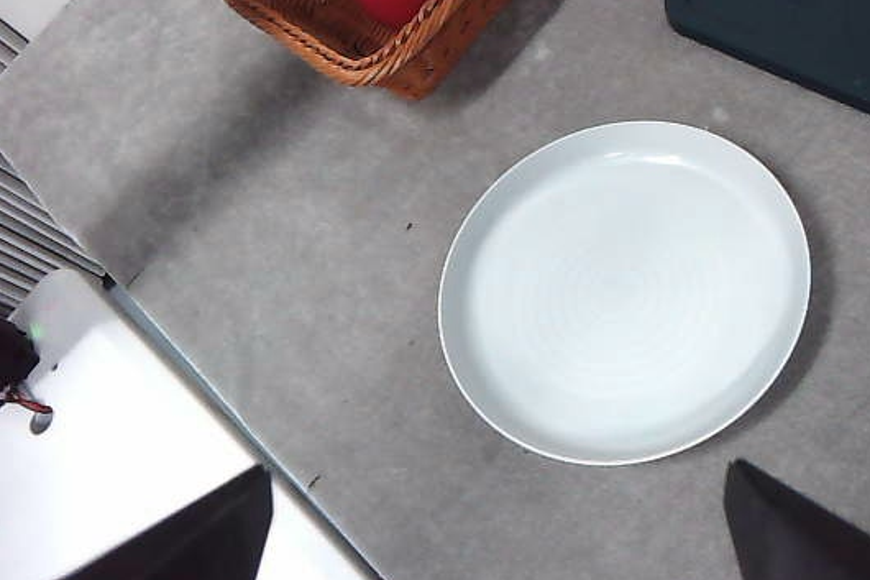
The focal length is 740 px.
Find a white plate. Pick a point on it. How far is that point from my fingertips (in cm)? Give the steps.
Where the fingertips would meet: pixel (504, 486), depth: about 12.3 cm
White plate: pixel (626, 290), depth: about 37.9 cm
Ahead = object depth - fingertip depth = 37.9 - 12.3 = 25.6 cm
Right of the fingertips: about 6.4 cm
Down from the fingertips: about -3.9 cm
Total distance = sqrt(ahead^2 + right^2 + down^2) = sqrt(25.6^2 + 6.4^2 + (-3.9)^2) = 26.7 cm
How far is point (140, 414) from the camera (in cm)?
47.1
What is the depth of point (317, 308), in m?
0.45
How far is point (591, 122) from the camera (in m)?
0.43
